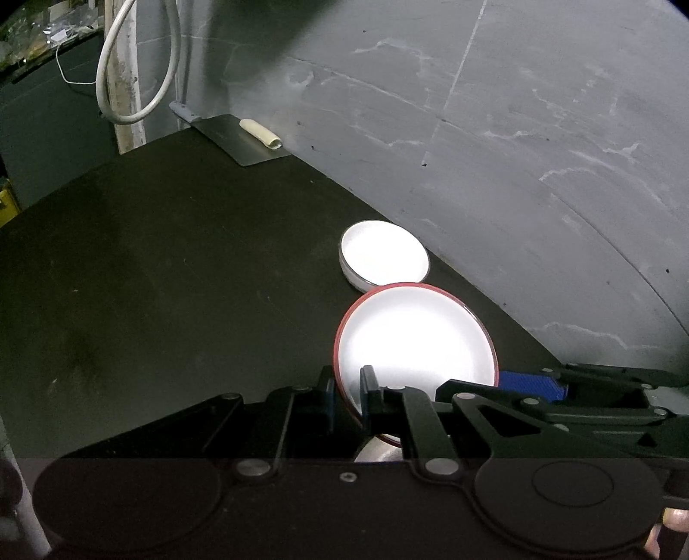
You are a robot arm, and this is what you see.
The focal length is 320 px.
How far into the scene is point column 278, row 305, counting from the camera? No need to be exact.
0.28 m
Work out how far point column 374, row 181 is from the camera's viewpoint. No need to be exact.
0.37 m
Checking: how far is point column 130, row 175 from my camera right now? No need to be exact.
0.34 m
I'd like the distance from the camera to point column 606, row 200. No need to be exact.
0.20 m
What distance is point column 526, row 401 from the camera at? No need to be exact.
0.11 m
What is the depth value of point column 87, row 420? No need to be exact.
0.18 m
What's the distance to point column 559, row 268 from the camera position? No need to be exact.
0.27 m
